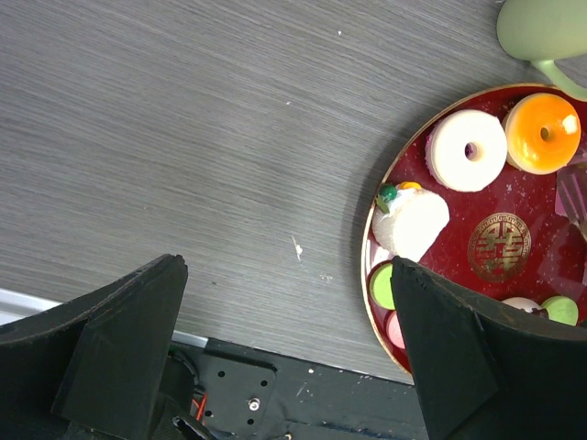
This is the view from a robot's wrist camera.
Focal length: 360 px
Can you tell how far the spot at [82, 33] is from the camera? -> ~268mm
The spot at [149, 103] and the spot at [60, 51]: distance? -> ~72mm
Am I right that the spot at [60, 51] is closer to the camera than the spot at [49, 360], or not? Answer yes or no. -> no
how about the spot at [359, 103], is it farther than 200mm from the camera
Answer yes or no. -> yes
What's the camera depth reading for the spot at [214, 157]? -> ~298mm
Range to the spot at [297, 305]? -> ~330mm
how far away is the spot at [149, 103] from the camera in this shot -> ~284mm
